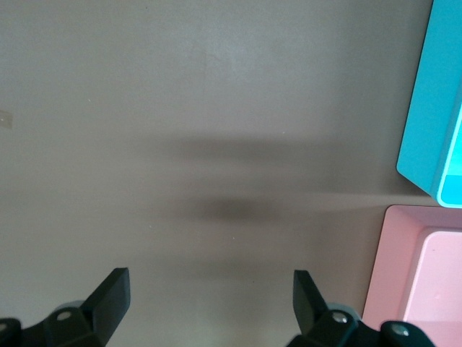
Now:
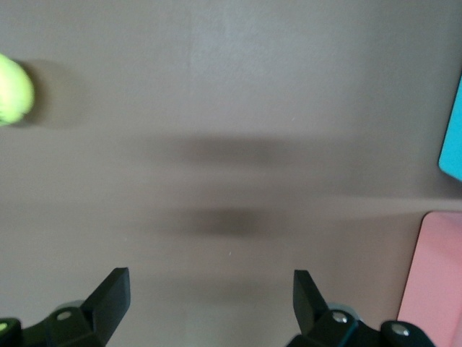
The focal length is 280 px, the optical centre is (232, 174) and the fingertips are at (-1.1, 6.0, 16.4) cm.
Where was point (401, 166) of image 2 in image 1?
[368, 168]
